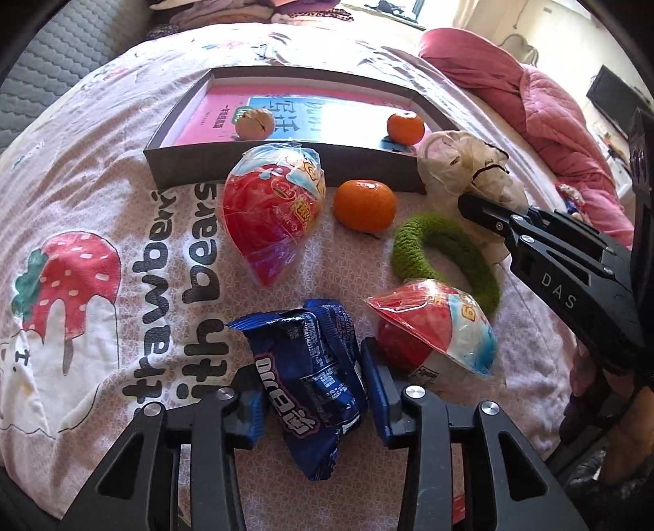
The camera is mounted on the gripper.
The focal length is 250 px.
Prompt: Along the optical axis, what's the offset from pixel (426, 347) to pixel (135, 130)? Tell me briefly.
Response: It's 9.2 centimeters deeper.

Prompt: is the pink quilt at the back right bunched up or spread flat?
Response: Bunched up

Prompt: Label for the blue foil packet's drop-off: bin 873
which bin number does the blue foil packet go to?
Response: The blue foil packet goes to bin 873.

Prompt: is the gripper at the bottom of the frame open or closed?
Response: Open, jaws apart

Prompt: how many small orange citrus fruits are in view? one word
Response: Two

